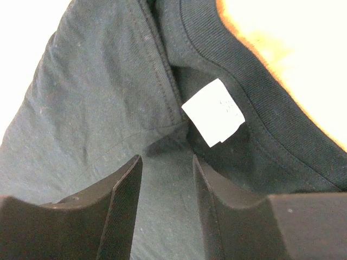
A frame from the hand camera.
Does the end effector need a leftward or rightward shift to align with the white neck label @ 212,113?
right

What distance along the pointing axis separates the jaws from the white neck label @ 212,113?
8 mm

